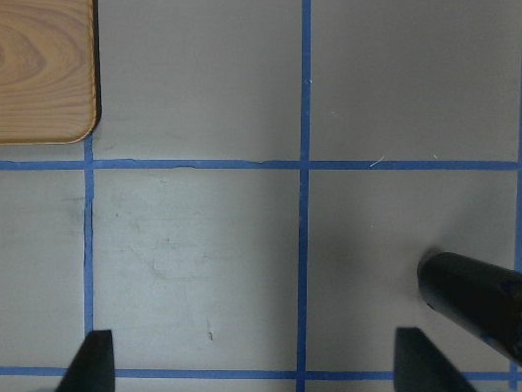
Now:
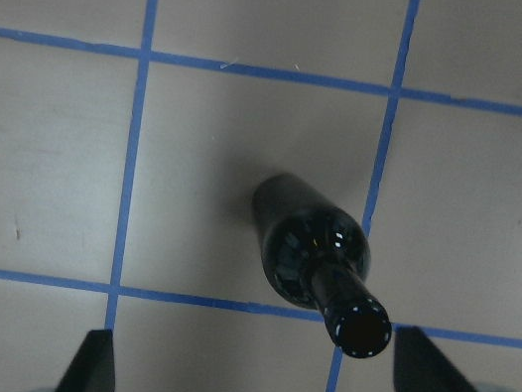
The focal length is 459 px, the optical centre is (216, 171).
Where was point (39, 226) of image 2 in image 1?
[228, 326]
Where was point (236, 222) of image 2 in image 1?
[402, 298]
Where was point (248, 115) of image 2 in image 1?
[399, 203]
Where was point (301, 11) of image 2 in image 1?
[431, 110]
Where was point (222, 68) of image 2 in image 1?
[372, 167]
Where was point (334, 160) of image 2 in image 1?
[480, 231]
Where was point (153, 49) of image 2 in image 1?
[311, 159]
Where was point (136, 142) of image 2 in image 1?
[305, 240]
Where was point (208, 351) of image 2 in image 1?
out of view
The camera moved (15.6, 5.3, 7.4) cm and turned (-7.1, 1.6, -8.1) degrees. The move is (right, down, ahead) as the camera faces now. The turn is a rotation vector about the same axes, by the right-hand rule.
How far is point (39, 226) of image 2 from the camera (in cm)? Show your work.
Match in image 1: (228, 326)
Lens distortion: small
Without the rotation = (228, 326) rotated by (7.1, -1.6, 8.1) degrees = (198, 264)
Parallax in x = 198 − 39 = 159 px
Pixels from centre = 198 − 216 = -18 px
Depth = (focal length × move right − pixels from centre × move ahead) / parallax = (459 × 15.6 − (-18) × 7.4) / 159 = (7160.4 − (-133.2)) / 159 = 7293.6 / 159 = 45.9 cm
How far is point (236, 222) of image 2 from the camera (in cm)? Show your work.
Match in image 1: (402, 298)
Lens distortion: small
Without the rotation = (402, 298) rotated by (7.1, -1.6, 8.1) degrees = (367, 261)
Parallax in x = 367 − 236 = 131 px
Pixels from centre = 367 − 216 = 151 px
Depth = (focal length × move right − pixels from centre × move ahead) / parallax = (459 × 15.6 − 151 × 7.4) / 131 = (7160.4 − 1117.4) / 131 = 6043 / 131 = 46.1 cm
